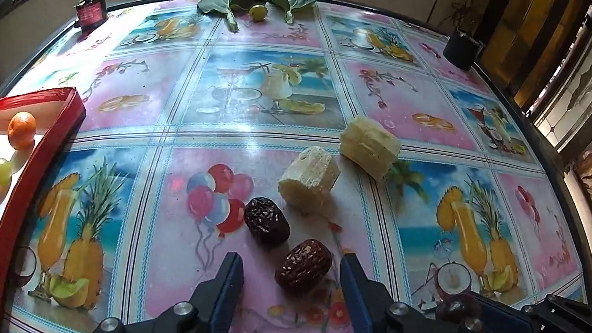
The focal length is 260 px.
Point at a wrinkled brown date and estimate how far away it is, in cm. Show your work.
Position in the image: (303, 272)
Edges: (280, 288), (327, 249)
Size in pixels = sqrt((327 - 280)**2 + (288 - 249)**2) = 61 px
Real size ~ 3.0 cm
Depth = focal length * real size / size in pixels = 260 * 3.0 / 61 = 12.8 cm
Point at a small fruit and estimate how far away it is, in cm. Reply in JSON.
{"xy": [258, 9], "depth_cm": 29.2}
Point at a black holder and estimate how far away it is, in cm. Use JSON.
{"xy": [462, 47], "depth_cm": 31.4}
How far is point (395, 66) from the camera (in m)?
0.281
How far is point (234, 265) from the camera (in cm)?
11.0
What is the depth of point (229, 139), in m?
0.175
